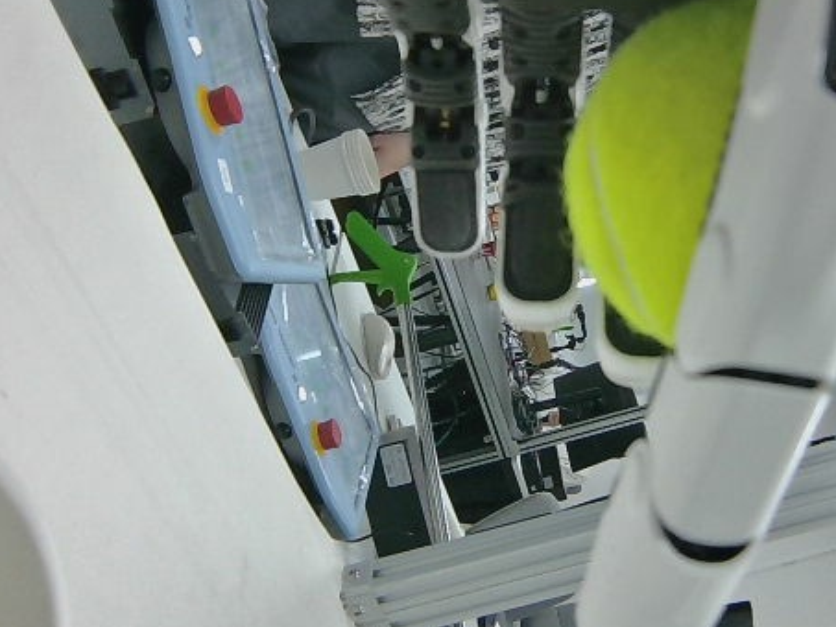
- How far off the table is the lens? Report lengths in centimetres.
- about 24.5 cm
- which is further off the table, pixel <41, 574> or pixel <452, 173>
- pixel <452, 173>
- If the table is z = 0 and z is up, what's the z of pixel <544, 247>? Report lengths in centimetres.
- about 23.8 cm
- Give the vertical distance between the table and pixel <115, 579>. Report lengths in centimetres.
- about 0.0 cm
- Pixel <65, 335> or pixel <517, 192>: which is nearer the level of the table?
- pixel <65, 335>
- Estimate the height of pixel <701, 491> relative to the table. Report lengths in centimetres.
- about 25.1 cm
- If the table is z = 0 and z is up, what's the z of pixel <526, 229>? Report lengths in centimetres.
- about 23.6 cm
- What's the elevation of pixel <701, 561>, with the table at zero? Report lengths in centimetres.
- about 25.0 cm
